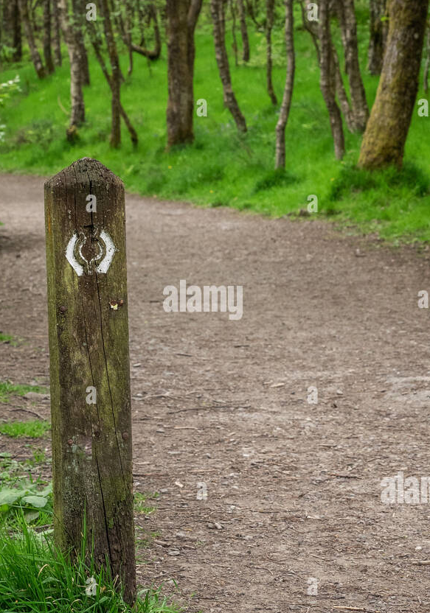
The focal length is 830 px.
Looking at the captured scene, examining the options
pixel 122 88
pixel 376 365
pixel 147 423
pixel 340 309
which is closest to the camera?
pixel 147 423

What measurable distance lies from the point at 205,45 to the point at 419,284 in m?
26.9

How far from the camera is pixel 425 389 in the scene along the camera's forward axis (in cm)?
664

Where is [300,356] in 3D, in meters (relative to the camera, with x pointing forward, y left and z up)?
(7.63, -0.78, -0.46)

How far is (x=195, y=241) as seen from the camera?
1312 centimetres

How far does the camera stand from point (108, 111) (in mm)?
28331

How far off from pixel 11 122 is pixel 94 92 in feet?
10.9

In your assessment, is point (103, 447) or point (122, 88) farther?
point (122, 88)

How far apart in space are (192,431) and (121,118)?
2179 cm

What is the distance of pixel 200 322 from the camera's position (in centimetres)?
903

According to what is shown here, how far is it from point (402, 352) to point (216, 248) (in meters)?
5.35

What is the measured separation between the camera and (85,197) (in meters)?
2.99

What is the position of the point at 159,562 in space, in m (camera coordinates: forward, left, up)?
(4.14, 0.28, -1.29)

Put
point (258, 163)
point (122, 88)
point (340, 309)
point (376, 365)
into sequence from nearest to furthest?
point (376, 365) → point (340, 309) → point (258, 163) → point (122, 88)

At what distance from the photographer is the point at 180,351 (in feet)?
26.2

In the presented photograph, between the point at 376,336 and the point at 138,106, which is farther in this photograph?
the point at 138,106

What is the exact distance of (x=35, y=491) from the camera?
458 centimetres

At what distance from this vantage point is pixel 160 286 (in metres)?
10.4

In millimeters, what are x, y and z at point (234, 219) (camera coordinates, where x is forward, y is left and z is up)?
(15013, -343, 1554)

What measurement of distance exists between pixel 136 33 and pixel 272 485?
96.7 feet

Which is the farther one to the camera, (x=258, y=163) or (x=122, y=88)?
(x=122, y=88)

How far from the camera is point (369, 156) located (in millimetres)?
13848

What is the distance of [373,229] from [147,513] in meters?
8.82
